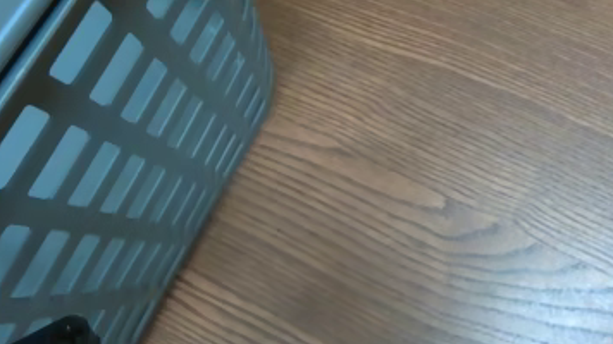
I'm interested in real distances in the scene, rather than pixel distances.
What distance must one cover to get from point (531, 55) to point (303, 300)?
0.237 meters

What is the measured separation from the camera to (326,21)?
1.392 ft

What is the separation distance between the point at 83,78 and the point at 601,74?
1.125 feet

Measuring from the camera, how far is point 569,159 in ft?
1.205

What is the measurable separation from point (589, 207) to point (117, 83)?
304 mm

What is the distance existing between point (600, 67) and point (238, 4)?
0.265m

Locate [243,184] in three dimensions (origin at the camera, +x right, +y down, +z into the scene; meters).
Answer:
(-0.043, 0.009, 0.407)

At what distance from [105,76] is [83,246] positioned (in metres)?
0.077

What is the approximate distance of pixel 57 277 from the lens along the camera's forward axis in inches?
8.97

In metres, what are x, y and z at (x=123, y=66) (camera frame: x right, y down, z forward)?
(-0.063, -0.037, 0.204)

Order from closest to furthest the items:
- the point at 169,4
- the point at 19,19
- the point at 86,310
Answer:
the point at 19,19 < the point at 169,4 < the point at 86,310

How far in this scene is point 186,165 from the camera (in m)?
0.301

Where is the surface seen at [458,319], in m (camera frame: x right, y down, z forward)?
(0.100, 0.097, 0.360)

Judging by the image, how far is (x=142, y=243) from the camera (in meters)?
0.295

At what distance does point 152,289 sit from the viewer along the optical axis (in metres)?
0.343

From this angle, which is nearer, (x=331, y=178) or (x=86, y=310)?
(x=86, y=310)

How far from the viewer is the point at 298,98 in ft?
1.360

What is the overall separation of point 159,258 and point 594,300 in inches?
10.69

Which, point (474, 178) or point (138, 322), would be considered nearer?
point (138, 322)

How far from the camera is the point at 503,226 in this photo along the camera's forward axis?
1.203 feet

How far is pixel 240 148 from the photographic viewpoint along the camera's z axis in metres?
0.380

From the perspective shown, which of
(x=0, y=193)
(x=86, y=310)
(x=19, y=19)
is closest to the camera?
(x=19, y=19)

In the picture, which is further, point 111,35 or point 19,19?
point 111,35
